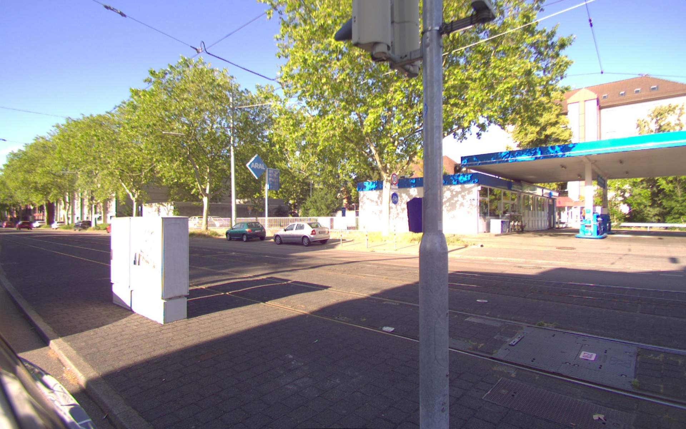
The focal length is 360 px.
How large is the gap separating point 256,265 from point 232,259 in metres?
1.92

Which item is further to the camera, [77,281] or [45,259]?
[45,259]

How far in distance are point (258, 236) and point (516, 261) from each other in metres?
17.8

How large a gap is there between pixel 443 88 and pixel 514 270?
907 centimetres

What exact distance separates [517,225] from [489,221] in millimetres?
2982

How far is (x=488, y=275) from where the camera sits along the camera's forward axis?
848cm

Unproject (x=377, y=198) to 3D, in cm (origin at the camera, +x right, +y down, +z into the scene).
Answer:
(310, -108, 2788)

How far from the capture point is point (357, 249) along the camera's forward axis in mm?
18861

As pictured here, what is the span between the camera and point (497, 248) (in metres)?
16.6

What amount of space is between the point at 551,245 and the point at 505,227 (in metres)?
6.76

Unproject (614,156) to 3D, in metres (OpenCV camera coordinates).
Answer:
(15.50, -3.08, 19.97)

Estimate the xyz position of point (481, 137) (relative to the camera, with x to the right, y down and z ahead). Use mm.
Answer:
(8294, -4235, 20559)

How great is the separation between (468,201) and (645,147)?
9008 mm

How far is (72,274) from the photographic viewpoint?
30.5 ft

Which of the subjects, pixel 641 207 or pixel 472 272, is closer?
pixel 472 272

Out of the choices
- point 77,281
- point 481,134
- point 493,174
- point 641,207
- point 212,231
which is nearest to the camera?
point 77,281

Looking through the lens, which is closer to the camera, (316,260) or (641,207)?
(316,260)

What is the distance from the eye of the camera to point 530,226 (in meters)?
32.6

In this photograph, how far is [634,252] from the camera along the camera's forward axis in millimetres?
14152

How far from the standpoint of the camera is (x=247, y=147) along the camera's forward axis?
3582 centimetres

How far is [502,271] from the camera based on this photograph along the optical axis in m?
9.34

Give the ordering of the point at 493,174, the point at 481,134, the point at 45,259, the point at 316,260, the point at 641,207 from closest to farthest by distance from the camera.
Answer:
the point at 316,260
the point at 45,259
the point at 481,134
the point at 493,174
the point at 641,207

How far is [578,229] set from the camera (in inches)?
1562
